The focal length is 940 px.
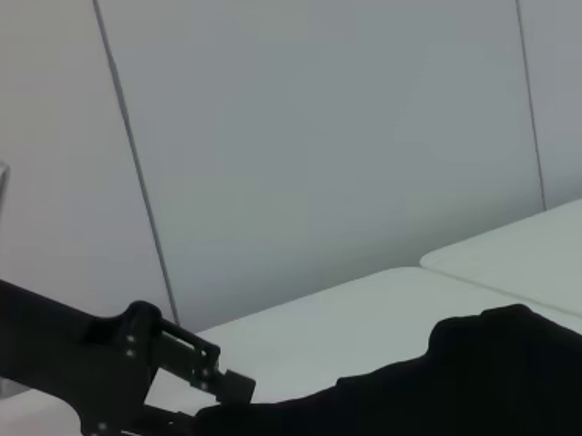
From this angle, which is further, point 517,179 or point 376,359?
point 517,179

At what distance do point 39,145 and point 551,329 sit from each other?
0.429 m

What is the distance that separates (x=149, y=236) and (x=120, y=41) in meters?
0.165

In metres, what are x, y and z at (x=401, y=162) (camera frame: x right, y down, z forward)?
(0.104, -0.053, 0.884)

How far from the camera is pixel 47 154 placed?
78.0 centimetres

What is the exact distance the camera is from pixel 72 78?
2.542 ft

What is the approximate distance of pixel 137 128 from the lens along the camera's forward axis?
31.47 inches

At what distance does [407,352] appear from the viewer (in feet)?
2.107

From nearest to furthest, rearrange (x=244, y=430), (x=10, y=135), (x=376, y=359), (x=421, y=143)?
(x=244, y=430) < (x=376, y=359) < (x=10, y=135) < (x=421, y=143)

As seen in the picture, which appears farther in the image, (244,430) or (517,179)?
(517,179)

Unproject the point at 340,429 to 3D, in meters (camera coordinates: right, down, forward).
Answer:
(0.028, 0.120, 0.532)

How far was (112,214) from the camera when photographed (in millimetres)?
806

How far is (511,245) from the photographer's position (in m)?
0.829

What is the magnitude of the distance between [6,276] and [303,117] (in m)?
0.283

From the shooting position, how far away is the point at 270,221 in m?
0.852

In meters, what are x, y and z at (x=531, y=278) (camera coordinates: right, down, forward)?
(0.191, 0.048, 0.735)

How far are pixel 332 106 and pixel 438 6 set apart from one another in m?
0.137

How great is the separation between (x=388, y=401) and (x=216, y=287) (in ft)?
1.052

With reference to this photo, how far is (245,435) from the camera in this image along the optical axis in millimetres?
544

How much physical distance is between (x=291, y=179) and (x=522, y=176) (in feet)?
0.807

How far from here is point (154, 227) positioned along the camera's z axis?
82.0 cm

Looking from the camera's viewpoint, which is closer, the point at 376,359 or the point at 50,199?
the point at 376,359

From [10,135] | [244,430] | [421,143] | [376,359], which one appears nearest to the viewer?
[244,430]
